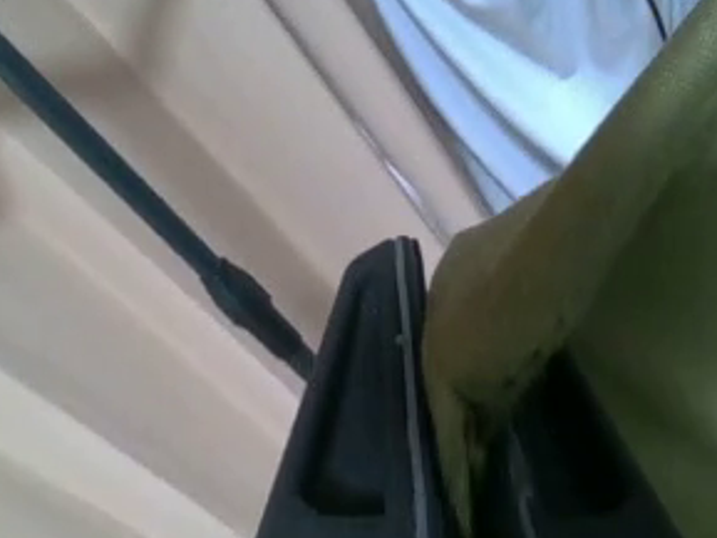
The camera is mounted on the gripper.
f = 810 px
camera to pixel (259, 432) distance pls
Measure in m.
0.967 m
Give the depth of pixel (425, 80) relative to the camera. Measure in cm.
75.1 cm
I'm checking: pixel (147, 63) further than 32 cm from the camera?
Yes
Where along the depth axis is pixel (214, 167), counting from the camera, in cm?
79.1 cm
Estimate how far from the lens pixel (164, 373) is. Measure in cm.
86.9 cm
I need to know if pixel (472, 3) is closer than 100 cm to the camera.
Yes
